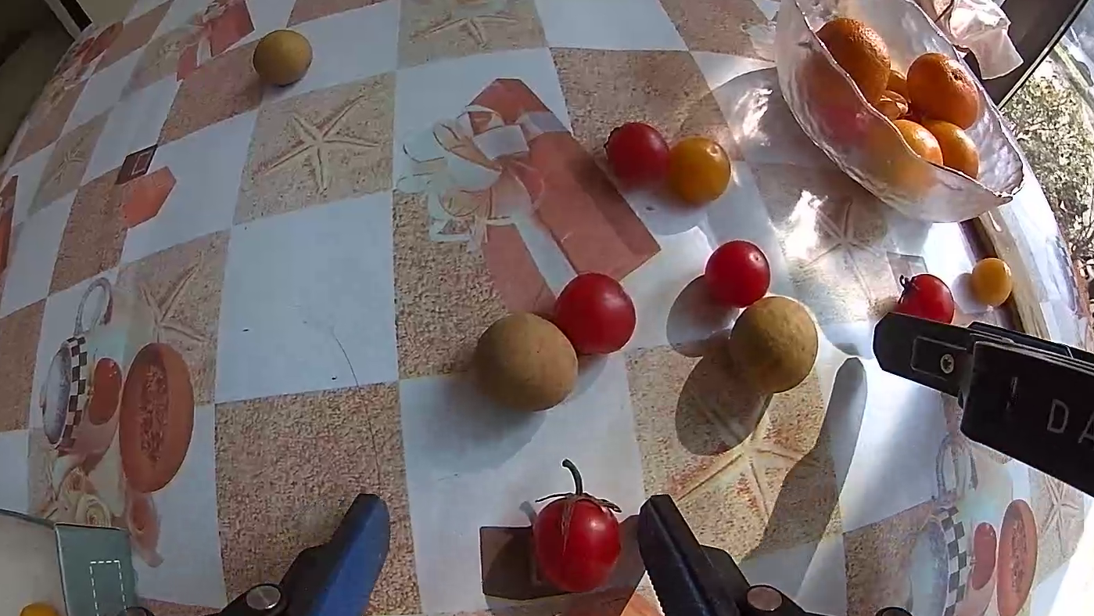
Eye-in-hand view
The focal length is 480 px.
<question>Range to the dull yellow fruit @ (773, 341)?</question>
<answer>around 11.1 centimetres</answer>
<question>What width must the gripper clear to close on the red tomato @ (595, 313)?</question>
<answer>around 1.9 centimetres</answer>
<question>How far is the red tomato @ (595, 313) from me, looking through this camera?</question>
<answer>around 11.9 centimetres</answer>
